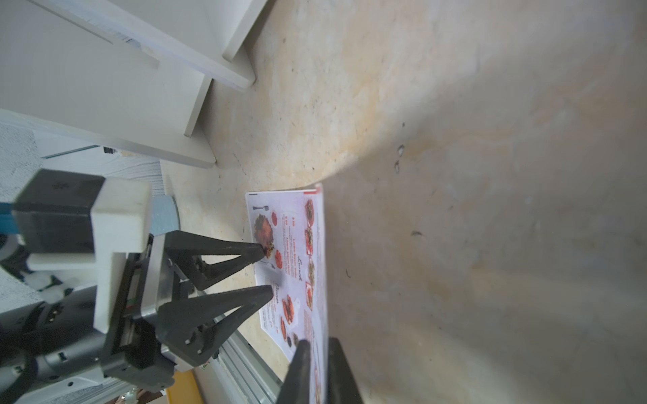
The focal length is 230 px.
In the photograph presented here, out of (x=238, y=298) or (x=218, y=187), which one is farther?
(x=218, y=187)

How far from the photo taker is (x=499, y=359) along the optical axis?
83 millimetres

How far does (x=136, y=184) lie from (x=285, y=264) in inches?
4.37

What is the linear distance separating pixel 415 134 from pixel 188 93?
0.274 metres

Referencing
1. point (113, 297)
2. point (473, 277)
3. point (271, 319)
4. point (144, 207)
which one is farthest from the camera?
point (271, 319)

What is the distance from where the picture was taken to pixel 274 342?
0.233m

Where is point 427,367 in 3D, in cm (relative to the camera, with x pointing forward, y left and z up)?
(10.6, -5.1, -6.7)

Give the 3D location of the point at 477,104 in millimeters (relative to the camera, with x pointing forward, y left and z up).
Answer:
(76, -53, 35)

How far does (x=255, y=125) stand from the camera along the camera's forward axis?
0.625 ft

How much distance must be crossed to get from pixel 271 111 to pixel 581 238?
6.72 inches

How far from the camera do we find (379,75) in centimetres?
10.0

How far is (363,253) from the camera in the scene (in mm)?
124

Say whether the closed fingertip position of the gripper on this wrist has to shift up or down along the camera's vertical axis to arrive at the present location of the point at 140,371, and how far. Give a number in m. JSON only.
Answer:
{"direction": "down", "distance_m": 0.043}

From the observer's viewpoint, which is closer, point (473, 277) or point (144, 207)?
point (473, 277)

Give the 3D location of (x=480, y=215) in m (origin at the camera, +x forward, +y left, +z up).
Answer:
(0.080, -0.057, 0.000)

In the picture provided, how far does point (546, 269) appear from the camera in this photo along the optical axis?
70 millimetres

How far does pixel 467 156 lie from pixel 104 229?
157mm

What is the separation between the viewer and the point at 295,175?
0.525 ft

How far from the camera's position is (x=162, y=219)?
49.6 centimetres

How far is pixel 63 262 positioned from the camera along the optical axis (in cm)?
10.9

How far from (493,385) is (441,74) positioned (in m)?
0.111

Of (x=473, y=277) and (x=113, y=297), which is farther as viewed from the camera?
(x=113, y=297)

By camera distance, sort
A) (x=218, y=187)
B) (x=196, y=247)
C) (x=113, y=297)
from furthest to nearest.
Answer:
1. (x=218, y=187)
2. (x=196, y=247)
3. (x=113, y=297)

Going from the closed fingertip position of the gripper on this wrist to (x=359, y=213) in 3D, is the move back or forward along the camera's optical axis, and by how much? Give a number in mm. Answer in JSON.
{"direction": "forward", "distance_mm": 26}

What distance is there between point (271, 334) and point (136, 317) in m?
0.125

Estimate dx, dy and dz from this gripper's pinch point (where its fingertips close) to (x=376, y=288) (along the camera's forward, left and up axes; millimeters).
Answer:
(26, -30, 14)

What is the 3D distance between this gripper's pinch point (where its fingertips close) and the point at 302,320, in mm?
90
